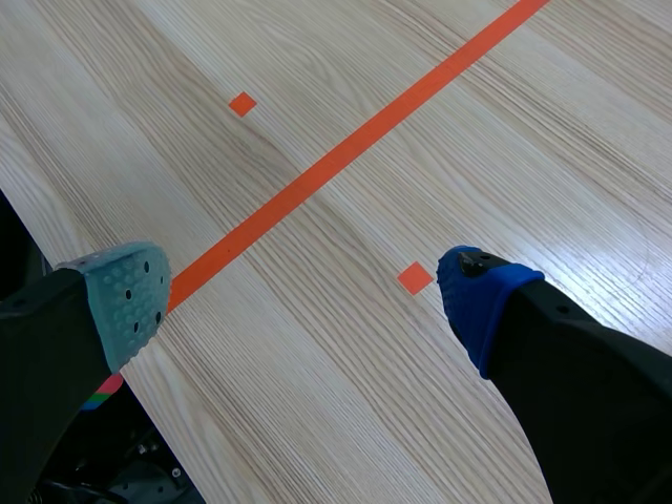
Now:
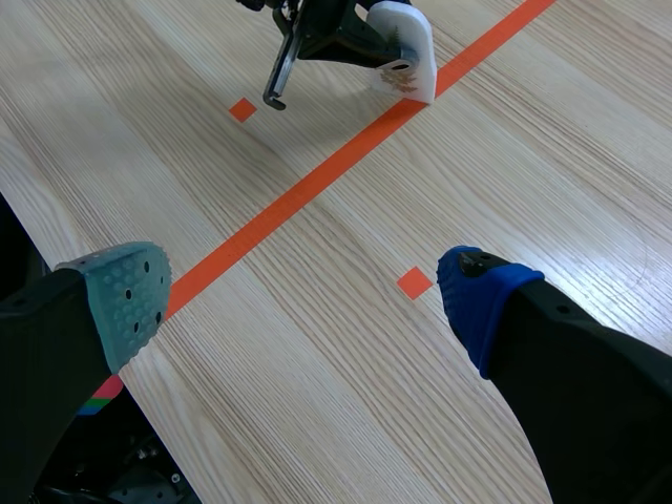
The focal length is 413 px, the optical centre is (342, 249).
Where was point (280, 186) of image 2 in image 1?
[281, 181]
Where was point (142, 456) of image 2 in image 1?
[142, 451]
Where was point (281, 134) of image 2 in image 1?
[281, 129]
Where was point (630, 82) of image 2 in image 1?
[632, 76]
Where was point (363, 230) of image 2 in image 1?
[364, 225]
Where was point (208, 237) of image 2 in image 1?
[208, 232]
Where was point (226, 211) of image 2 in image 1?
[226, 206]
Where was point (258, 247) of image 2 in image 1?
[258, 242]
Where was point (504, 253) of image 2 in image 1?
[505, 248]
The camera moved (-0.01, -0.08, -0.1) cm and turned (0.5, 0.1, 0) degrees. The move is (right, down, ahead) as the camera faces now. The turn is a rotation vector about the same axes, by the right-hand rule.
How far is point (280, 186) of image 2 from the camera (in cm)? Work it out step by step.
In image 1: (281, 181)
Lens distortion: small
Without the rotation = (281, 181) rotated by (-0.5, -0.1, 0) degrees = (280, 185)
Disparity in y = 185 − 186 = -1 px, too small to triangulate
Depth ≈ 34.4 cm
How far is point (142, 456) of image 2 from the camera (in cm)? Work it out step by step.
In image 1: (142, 451)
Lens distortion: small
Without the rotation = (142, 451) rotated by (-0.5, -0.1, 0) degrees = (140, 456)
Disparity in x = 140 − 142 = -2 px, too small to triangulate
Depth ≈ 30.4 cm
